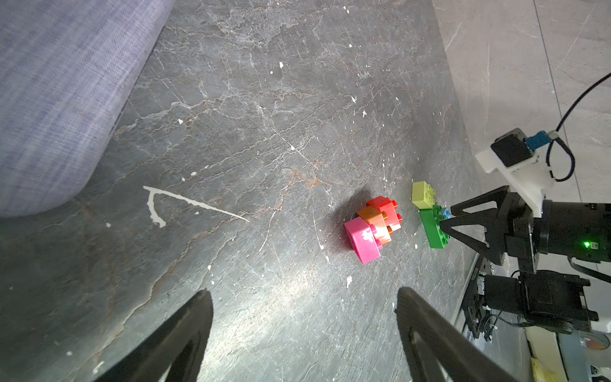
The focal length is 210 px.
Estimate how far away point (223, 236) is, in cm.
15.1
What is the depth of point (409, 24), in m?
0.448
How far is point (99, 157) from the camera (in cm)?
9.9
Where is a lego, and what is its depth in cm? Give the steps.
Location: (431, 216)
Edges: (430, 209), (443, 248)
Size in the image = √((443 − 430)² + (248 − 209)²) = 41 px
Physical size ≈ 6.5 cm
Distance = focal length × physical size ÷ size in the image = 210 × 6.5 ÷ 41 = 33.3 cm
